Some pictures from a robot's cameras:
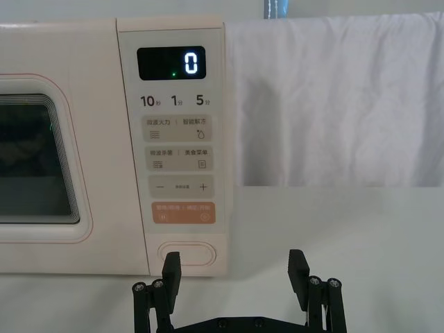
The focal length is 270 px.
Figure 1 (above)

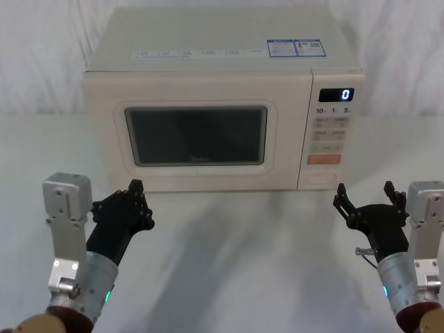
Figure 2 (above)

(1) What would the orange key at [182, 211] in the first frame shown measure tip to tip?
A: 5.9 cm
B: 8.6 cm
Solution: A: 5.9 cm
